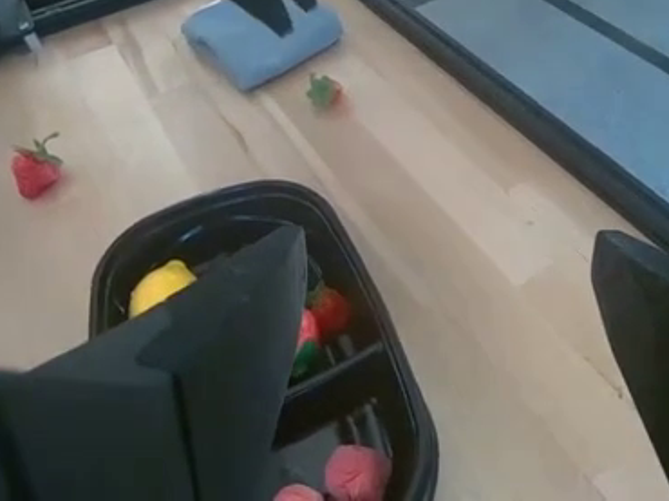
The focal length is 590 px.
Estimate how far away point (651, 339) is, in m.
0.086
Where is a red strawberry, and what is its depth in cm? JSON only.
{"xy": [328, 302], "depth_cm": 36.7}
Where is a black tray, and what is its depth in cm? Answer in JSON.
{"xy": [355, 404], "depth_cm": 32.7}
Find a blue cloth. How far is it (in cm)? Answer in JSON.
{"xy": [232, 38], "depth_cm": 57.2}
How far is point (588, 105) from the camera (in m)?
1.803
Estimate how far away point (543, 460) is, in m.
0.310
